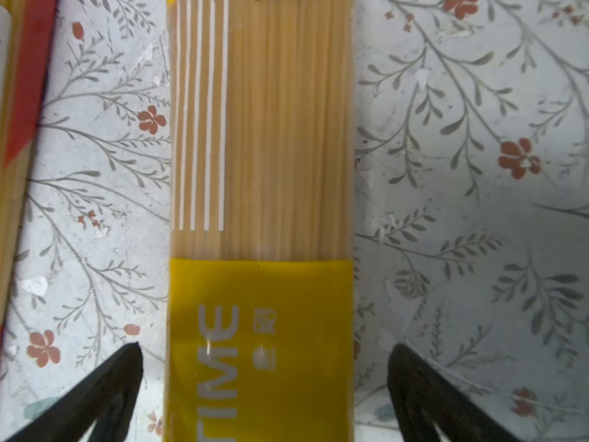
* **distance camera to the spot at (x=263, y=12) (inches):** 3.6
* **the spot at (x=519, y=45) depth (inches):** 5.2
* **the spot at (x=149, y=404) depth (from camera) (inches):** 4.7
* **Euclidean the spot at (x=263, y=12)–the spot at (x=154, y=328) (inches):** 5.5
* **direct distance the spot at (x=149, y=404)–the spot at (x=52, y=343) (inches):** 2.3
